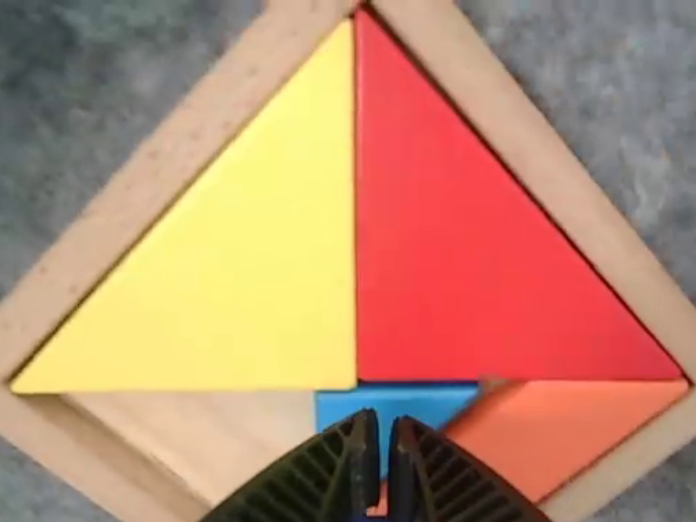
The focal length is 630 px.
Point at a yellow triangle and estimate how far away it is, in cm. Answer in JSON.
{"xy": [234, 297], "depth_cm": 12.3}
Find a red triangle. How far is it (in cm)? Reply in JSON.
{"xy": [477, 290], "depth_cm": 12.6}
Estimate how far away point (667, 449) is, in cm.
14.4
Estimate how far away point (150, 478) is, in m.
0.141
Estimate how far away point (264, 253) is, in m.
0.120
